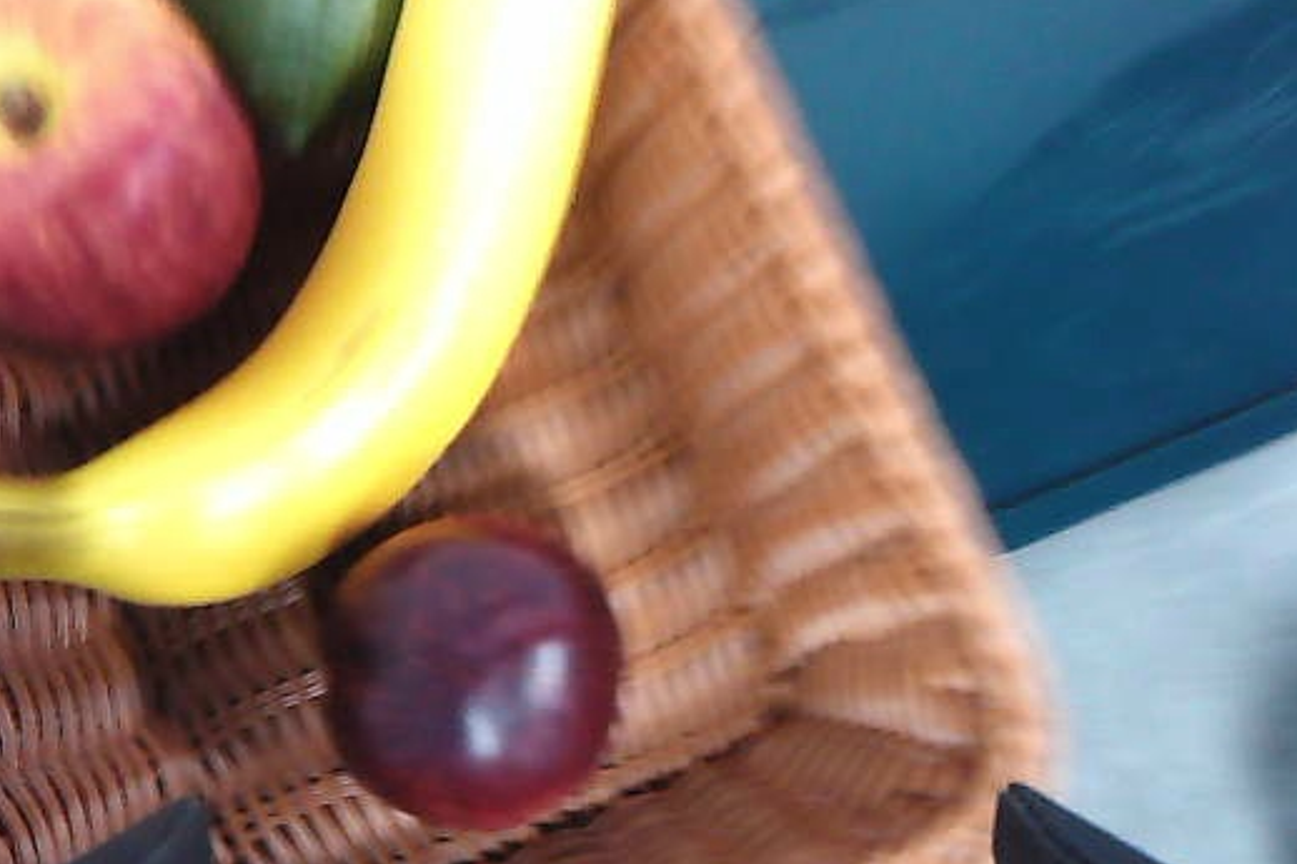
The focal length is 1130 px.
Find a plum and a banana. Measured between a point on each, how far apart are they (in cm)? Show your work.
Plum: at (469, 669), depth ≈ 19.7 cm
Banana: at (351, 324), depth ≈ 22.0 cm
Gap in the image plane ≈ 6.9 cm
Depth gap = 22.0 − 19.7 = 2.3 cm
Total distance = √(gap in the image plane² + depth gap²) = √(6.9² + 2.3²) = 7.3 cm
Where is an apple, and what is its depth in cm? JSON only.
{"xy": [46, 146], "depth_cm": 19.3}
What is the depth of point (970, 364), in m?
0.291
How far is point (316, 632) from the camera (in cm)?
25.1
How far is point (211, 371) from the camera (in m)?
0.257
